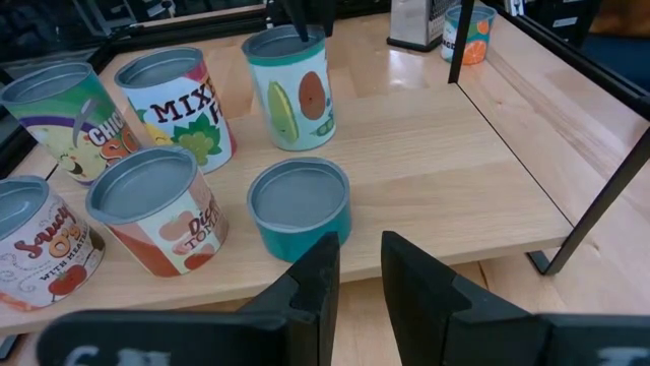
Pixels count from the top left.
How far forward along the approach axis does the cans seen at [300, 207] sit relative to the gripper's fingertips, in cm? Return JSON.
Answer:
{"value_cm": 9.1}
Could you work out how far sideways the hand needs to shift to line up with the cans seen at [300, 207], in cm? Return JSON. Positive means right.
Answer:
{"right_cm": -2.8}
